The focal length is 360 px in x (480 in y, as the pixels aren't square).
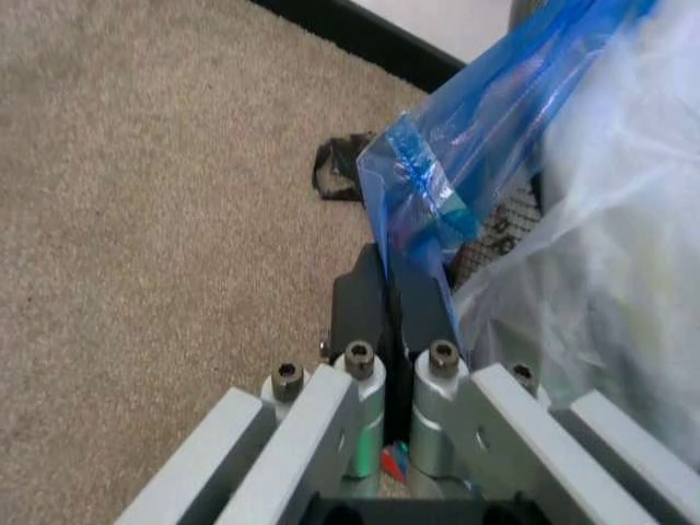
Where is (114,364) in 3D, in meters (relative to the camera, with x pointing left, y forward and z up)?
(0.188, 0.282, -0.061)

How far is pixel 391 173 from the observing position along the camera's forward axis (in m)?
0.133

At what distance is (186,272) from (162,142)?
0.109m

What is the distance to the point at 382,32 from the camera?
451mm

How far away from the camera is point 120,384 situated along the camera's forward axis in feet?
0.917

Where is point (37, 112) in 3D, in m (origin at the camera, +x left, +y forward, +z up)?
(0.282, 0.318, 0.103)

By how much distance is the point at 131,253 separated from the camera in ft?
1.026

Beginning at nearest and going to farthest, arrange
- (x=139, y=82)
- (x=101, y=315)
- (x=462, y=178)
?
1. (x=462, y=178)
2. (x=101, y=315)
3. (x=139, y=82)

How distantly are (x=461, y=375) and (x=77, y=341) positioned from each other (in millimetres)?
311

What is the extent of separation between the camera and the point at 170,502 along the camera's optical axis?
0.191 feet

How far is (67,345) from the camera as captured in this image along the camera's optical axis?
27.6 cm

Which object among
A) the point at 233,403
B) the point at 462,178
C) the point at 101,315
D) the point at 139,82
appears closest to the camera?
the point at 233,403

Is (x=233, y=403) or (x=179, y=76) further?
(x=179, y=76)

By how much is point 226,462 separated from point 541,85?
130mm

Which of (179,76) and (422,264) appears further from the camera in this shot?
(179,76)

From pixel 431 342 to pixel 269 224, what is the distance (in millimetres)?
294

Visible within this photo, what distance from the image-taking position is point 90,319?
287 mm

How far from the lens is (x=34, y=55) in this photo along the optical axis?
33.1 cm

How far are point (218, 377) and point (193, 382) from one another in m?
0.020

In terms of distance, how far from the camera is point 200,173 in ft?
1.170

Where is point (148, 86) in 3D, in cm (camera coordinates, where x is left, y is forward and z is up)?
(20.7, 36.4, 13.8)

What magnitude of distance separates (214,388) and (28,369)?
134mm

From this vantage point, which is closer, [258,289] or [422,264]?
[422,264]
